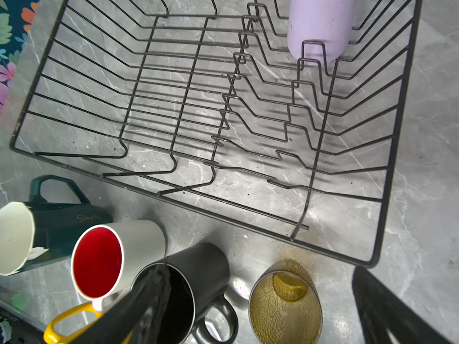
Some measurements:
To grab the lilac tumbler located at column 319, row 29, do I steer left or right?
right
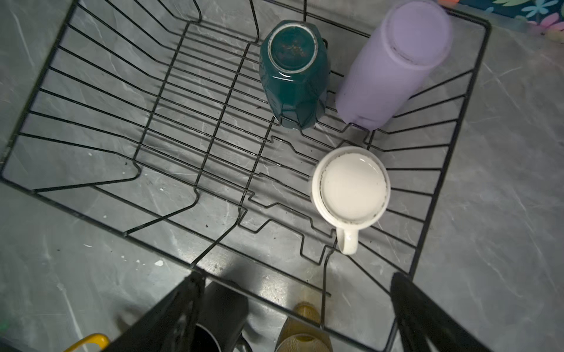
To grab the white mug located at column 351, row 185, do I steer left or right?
right
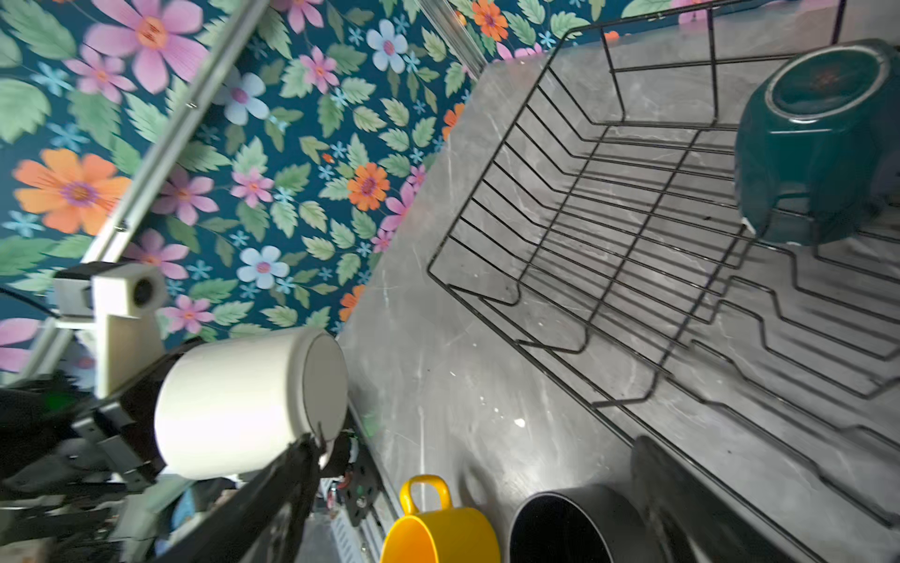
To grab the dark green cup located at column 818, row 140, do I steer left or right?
right
